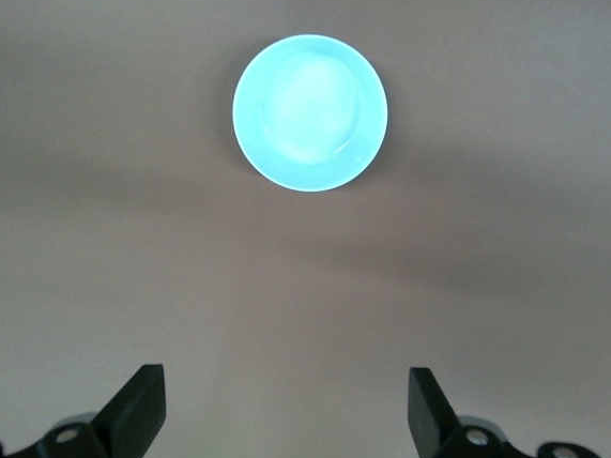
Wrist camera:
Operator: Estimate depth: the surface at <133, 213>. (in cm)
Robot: 40.4 centimeters
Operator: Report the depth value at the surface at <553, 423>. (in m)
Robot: 0.495 meters
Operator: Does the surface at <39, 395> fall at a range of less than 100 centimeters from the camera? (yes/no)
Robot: yes
